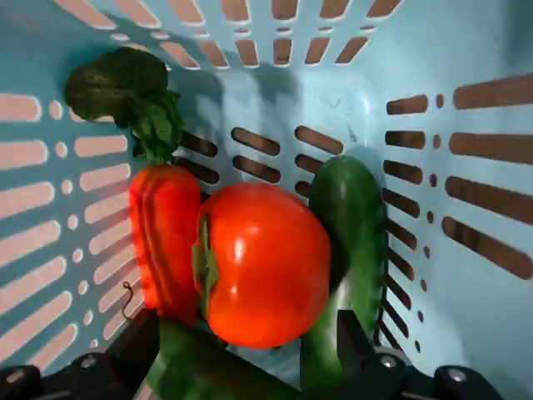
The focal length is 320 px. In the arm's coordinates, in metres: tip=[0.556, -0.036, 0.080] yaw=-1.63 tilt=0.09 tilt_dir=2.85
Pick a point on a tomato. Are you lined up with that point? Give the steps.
Tomato: at (265, 262)
Where the gripper would land: (249, 314)
Error right in the image ≈ 0.007 m
Error up in the image ≈ 0.027 m
Image right, in the arm's axes = (cos(yaw), sin(yaw)) = (cos(-1.63), sin(-1.63)) = (-0.059, -0.998)
Image up, in the arm's axes = (-sin(yaw), cos(yaw)) = (0.998, -0.059)
Move = error right · image right + error up · image up = 0.007 · (-0.059, -0.998) + 0.027 · (0.998, -0.059) = (0.027, -0.009) m
New position = tip + move = (0.556, -0.036) + (0.027, -0.009) = (0.583, -0.045) m
Distance to move = √(0.027² + (-0.009)²) = 0.028 m
Lined up (within 0.02 m)? 0.028 ≥ 0.02, so no
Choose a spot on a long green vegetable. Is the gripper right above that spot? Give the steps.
Long green vegetable: at (348, 249)
Where the gripper would land: (249, 314)
Error right in the image ≈ 0.053 m
Error up in the image ≈ 0.021 m
Image right, in the arm's axes = (cos(yaw), sin(yaw)) = (cos(-1.63), sin(-1.63)) = (-0.059, -0.998)
Image up, in the arm's axes = (-sin(yaw), cos(yaw)) = (0.998, -0.059)
Move = error right · image right + error up · image up = 0.053 · (-0.059, -0.998) + 0.021 · (0.998, -0.059) = (0.018, -0.054) m
New position = tip + move = (0.556, -0.036) + (0.018, -0.054) = (0.574, -0.090) m
Distance to move = √(0.018² + (-0.054)²) = 0.057 m
Lined up (within 0.02 m)? 0.057 ≥ 0.02, so no
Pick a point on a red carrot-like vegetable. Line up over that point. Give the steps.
Red carrot-like vegetable: at (164, 242)
Where the gripper would land: (249, 314)
Error right in the image ≈ -0.053 m
Error up in the image ≈ 0.024 m
Image right, in the arm's axes = (cos(yaw), sin(yaw)) = (cos(-1.63), sin(-1.63)) = (-0.059, -0.998)
Image up, in the arm's axes = (-sin(yaw), cos(yaw)) = (0.998, -0.059)
Move = error right · image right + error up · image up = -0.053 · (-0.059, -0.998) + 0.024 · (0.998, -0.059) = (0.027, 0.051) m
New position = tip + move = (0.556, -0.036) + (0.027, 0.051) = (0.583, 0.015) m
Distance to move = √(0.027² + 0.051²) = 0.058 m
Lined up to begin with (within 0.02 m)? 0.058 ≥ 0.02, so no
